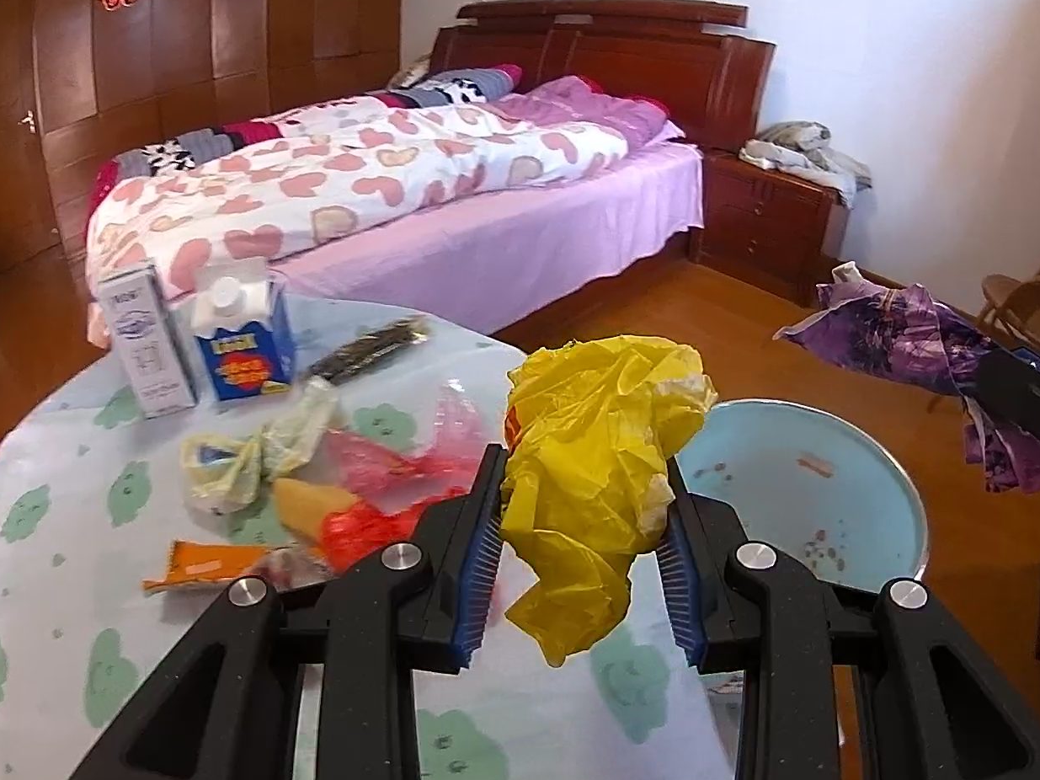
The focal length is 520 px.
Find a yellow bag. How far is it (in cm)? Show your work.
Pixel: (597, 418)
Edge pixels: (508, 462), (664, 523)
Apparent size = √((664 - 508)² + (523 - 462)²) = 168 px
Physical size ≈ 3.2 cm
Depth = focal length × physical size / apparent size = 520 × 3.2 / 168 = 9.9 cm
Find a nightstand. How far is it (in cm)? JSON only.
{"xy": [775, 232], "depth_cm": 183.7}
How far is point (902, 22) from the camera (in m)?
1.475
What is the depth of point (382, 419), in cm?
37.1
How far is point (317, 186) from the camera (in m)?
1.022
